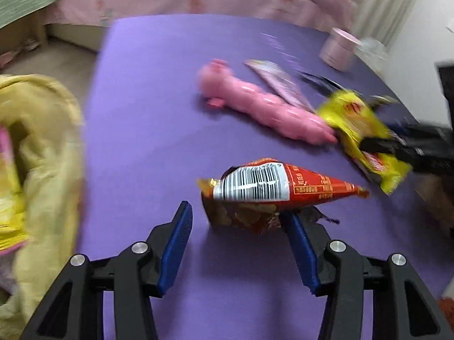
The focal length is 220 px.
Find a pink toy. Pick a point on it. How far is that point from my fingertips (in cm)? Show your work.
Where the fingertips would meet: at (236, 210), depth ≈ 13.1 cm
Pink toy: at (223, 90), depth ≈ 20.2 cm
Ahead = object depth − fingertip depth = 20.2 − 13.1 = 7.1 cm
Right of the fingertips ≈ -1.2 cm
Down from the fingertips ≈ -9.6 cm
Total distance = √(ahead² + right² + down²) = √(7.1² + (-1.2)² + (-9.6)²) = 12.0 cm
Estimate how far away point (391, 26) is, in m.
1.50
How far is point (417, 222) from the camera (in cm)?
18.1
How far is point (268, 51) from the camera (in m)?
0.32
